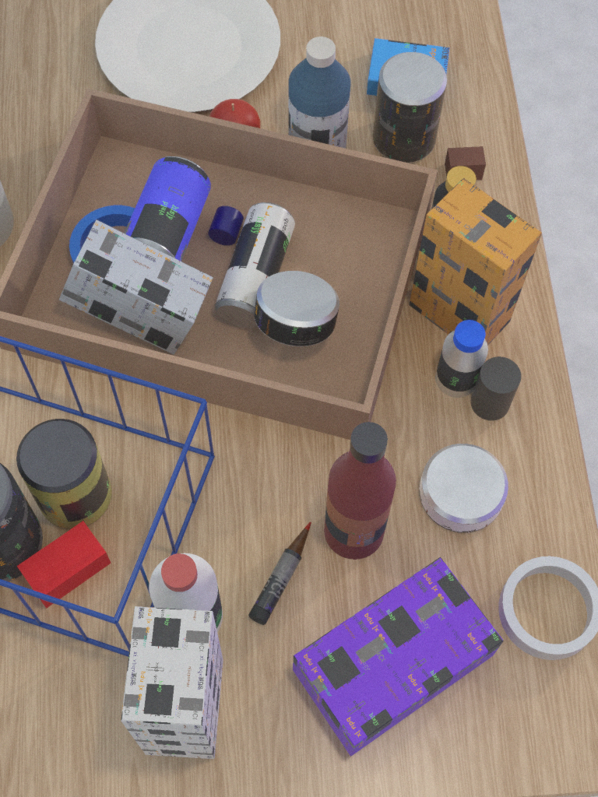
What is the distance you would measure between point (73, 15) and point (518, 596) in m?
0.884

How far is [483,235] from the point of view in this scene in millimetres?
1099

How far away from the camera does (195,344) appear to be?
124.0 centimetres

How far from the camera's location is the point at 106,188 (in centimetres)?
132.5

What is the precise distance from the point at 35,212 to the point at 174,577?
1.501 feet

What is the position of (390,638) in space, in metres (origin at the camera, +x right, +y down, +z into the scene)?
(0.083, 0.217, 1.048)

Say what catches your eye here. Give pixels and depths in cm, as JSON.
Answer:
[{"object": "bottle", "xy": [186, 585], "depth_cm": 97.7}, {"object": "cylinder", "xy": [495, 388], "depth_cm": 115.1}]

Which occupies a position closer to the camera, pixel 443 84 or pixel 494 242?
pixel 494 242

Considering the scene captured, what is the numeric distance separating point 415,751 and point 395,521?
0.222m

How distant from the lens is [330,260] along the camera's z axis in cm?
128.7

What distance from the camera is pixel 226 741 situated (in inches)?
42.06

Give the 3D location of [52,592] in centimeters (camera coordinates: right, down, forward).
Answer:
(-23.3, 18.3, 109.8)

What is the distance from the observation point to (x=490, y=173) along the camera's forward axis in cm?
134.3

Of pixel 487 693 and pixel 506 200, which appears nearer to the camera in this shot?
pixel 487 693

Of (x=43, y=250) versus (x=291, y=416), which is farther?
(x=43, y=250)

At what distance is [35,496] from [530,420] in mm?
507

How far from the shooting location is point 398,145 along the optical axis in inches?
51.84

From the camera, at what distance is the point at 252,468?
1184 mm
